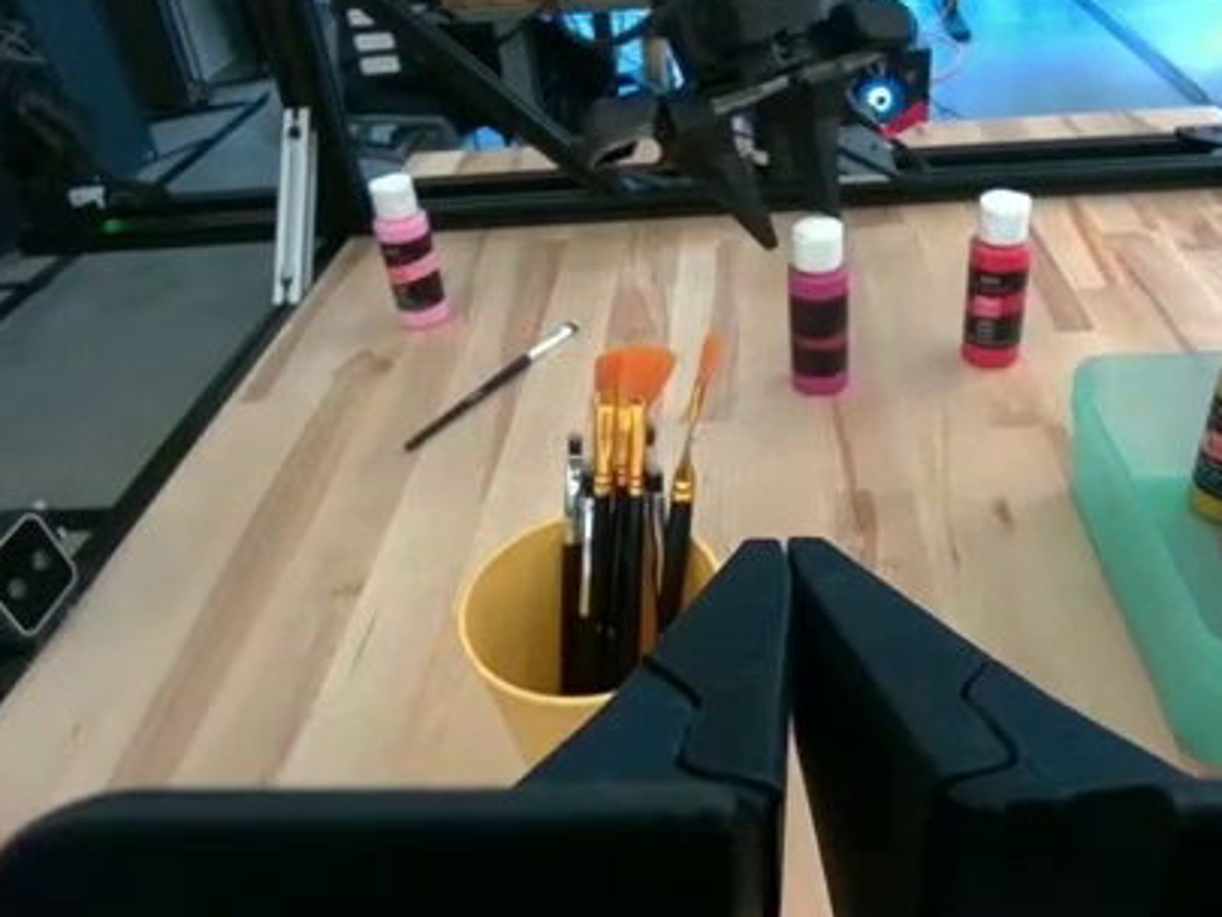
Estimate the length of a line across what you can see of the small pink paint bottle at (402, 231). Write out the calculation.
Real size ≈ 10.1 cm
Edges: (385, 175), (430, 325)
Size in pixels = √((430 - 385)² + (325 - 175)²) = 157 px
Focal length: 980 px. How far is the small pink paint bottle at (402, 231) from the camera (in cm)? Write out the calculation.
Distance = focal length · real size / size in pixels = 980 · 10.1 / 157 = 63.0 cm
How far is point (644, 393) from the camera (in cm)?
31.7
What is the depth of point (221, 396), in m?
0.605
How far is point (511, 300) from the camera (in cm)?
68.4
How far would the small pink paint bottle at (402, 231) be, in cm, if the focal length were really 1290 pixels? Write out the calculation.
Distance = focal length · real size / size in pixels = 1290 · 10.1 / 157 = 83.0 cm
